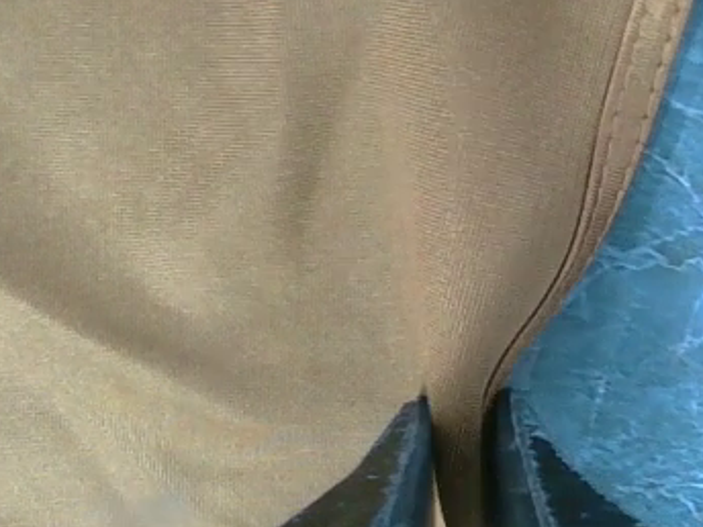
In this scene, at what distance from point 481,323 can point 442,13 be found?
1.94 inches

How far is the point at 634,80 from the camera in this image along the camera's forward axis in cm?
13.4

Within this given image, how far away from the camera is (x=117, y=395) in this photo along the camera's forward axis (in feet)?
0.53

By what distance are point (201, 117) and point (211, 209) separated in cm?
1.5

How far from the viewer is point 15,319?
161mm

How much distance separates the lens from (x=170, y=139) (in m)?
0.15

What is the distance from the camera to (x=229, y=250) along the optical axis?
151 millimetres

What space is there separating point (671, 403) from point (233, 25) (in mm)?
94

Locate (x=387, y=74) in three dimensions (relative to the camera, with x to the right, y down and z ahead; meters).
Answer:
(0.006, -0.029, 0.140)

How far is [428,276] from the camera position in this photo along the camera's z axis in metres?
0.14

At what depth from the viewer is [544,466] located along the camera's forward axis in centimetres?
10.6

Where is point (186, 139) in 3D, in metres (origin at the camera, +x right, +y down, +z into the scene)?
(-0.026, -0.020, 0.149)

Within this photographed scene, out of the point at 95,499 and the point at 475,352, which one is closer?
the point at 475,352

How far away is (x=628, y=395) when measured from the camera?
0.475 feet

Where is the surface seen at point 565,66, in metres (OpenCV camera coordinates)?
(0.033, -0.030, 0.135)

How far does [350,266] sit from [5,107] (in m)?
0.06

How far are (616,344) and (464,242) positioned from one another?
0.101 feet

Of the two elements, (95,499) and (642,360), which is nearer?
(642,360)

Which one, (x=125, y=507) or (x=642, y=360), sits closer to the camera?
(x=642, y=360)

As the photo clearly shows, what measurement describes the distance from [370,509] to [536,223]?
6.3 centimetres

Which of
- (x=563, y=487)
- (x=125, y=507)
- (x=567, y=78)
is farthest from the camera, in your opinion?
(x=125, y=507)

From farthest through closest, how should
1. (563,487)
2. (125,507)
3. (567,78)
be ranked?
(125,507) → (567,78) → (563,487)

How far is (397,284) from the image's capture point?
0.483 ft
